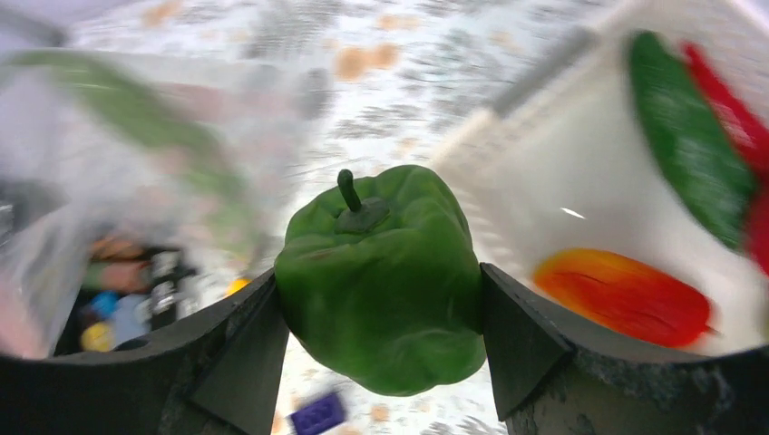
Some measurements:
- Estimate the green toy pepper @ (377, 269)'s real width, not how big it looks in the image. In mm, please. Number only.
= 62
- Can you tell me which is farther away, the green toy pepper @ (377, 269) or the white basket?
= white basket
